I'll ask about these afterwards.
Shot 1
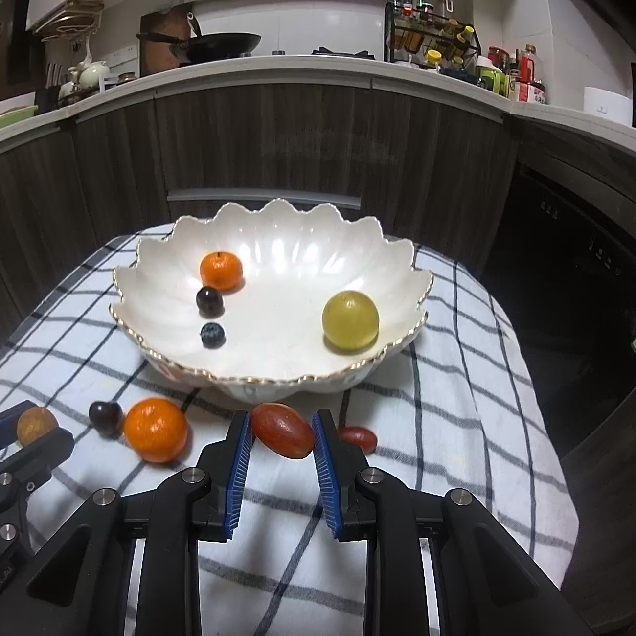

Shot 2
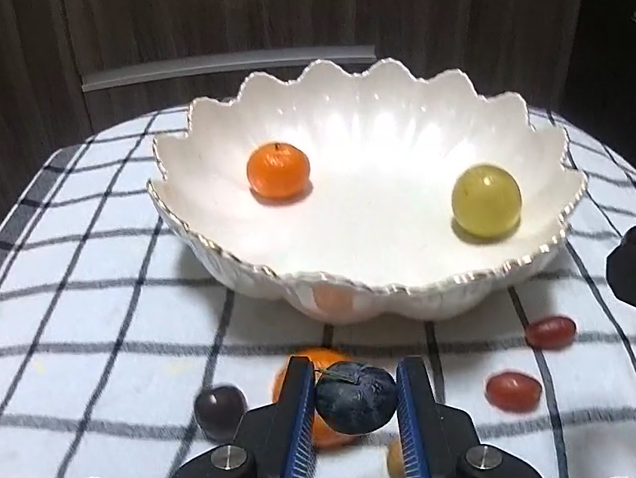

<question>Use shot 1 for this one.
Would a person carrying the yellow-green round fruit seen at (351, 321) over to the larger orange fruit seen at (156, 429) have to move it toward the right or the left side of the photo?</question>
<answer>left</answer>
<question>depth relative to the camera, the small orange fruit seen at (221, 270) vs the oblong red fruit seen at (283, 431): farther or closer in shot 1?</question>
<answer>farther</answer>
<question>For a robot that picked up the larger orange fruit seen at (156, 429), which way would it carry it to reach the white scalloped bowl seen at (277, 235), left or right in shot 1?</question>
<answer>right</answer>
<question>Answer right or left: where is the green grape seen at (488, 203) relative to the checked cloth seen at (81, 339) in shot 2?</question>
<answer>right</answer>
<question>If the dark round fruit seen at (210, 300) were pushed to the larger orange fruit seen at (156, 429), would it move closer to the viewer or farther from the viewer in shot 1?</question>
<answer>closer</answer>
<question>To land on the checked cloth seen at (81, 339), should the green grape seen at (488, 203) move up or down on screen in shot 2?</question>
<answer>down</answer>
